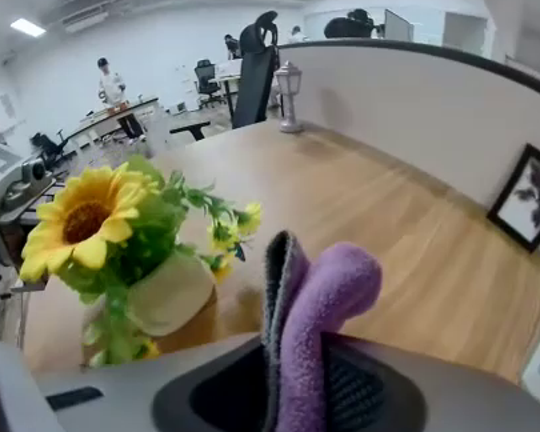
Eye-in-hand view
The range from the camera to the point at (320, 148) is 47 centimetres.
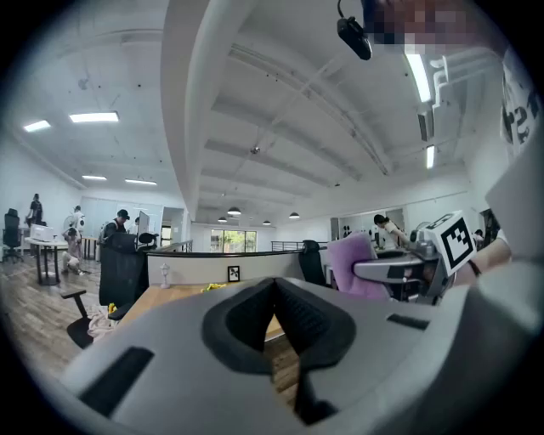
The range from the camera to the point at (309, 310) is 6 centimetres.
